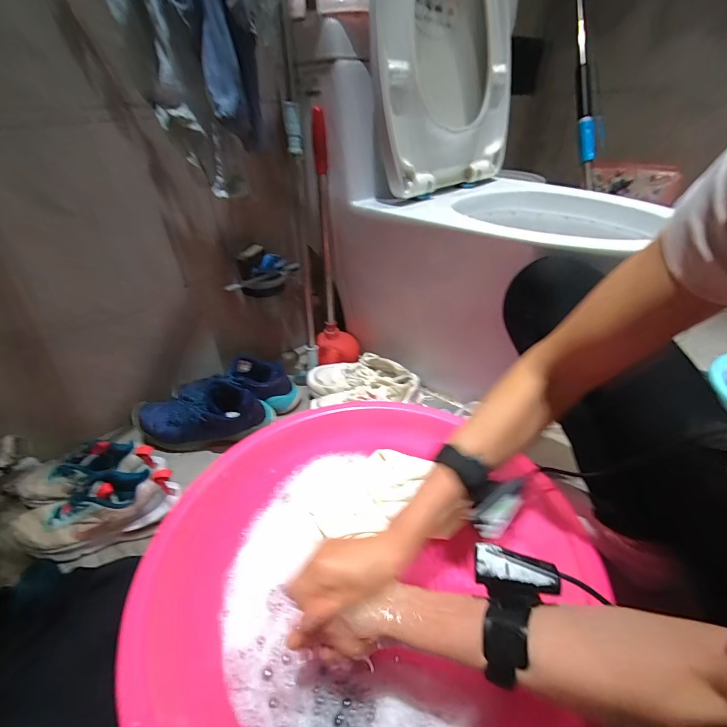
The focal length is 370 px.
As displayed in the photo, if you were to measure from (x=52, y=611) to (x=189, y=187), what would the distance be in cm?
65.3

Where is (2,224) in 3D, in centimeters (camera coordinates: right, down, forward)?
(-55.4, -21.0, 59.1)

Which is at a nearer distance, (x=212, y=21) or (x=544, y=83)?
(x=212, y=21)

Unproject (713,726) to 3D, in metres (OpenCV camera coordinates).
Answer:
(0.210, 0.218, 0.201)

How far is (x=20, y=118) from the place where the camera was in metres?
0.572

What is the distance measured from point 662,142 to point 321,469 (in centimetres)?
133.9

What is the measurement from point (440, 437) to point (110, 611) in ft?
1.586

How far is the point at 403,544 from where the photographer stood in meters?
0.348

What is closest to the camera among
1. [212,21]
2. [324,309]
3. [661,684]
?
[661,684]

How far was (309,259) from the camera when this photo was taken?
2.988 ft

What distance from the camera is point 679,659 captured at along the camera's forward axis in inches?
8.99

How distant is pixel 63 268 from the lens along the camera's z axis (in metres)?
0.652

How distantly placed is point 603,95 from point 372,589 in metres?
1.428

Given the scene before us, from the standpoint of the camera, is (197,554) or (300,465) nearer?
(197,554)

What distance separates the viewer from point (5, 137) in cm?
56.9

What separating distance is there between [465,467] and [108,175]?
0.730 metres

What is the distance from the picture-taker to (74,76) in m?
0.584

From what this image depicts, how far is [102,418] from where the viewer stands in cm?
77.5

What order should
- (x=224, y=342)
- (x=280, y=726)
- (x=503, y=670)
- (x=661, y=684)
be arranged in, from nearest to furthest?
(x=661, y=684)
(x=503, y=670)
(x=280, y=726)
(x=224, y=342)

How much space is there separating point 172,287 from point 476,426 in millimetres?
679

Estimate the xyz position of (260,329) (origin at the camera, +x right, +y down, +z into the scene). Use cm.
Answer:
(-26.5, -8.5, 96.3)

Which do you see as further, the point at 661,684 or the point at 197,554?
the point at 197,554

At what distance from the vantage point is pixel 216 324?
2.857ft
